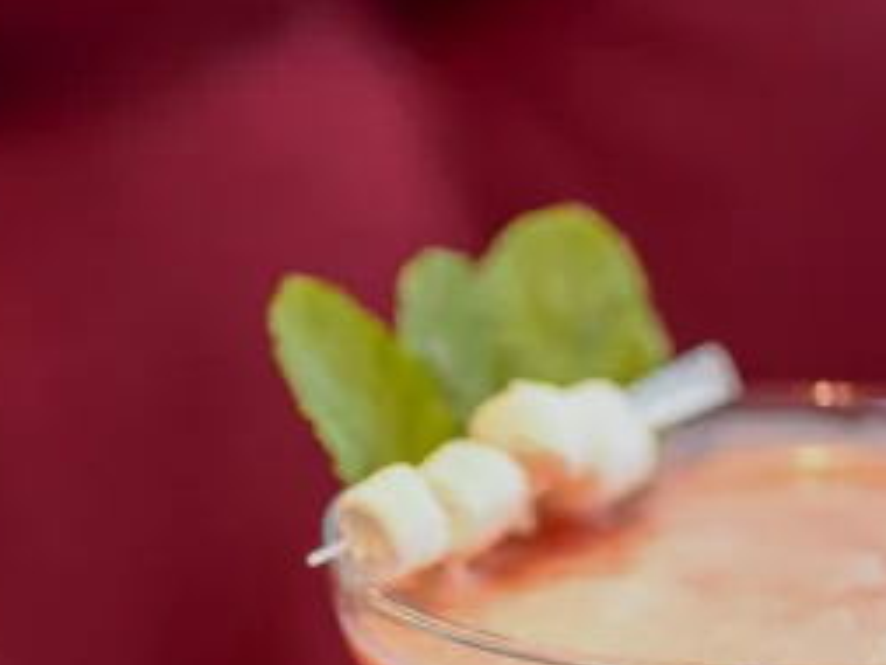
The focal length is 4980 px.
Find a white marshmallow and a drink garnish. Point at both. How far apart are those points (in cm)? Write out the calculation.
White marshmallow: pixel (607, 449), depth ~ 59.3 cm
Drink garnish: pixel (488, 390), depth ~ 60.8 cm
Difference in the image plane ~ 1.7 cm
Depth difference = 60.8 - 59.3 = 1.5 cm
Total distance = sqrt(difference in the image plane**2 + depth difference**2) = sqrt(1.7**2 + 1.5**2) = 2.3 cm
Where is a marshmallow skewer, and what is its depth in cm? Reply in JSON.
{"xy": [649, 404], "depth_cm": 61.0}
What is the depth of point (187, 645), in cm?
77.2
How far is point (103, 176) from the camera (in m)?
0.75
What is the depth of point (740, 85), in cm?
79.0
